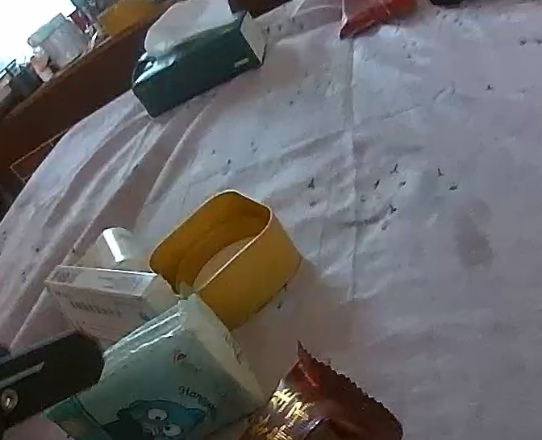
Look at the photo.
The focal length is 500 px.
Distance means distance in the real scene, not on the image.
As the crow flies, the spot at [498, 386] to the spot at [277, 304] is 0.114 meters.
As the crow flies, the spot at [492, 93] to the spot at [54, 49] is 0.967 meters.
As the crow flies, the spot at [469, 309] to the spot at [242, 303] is 0.105 meters.
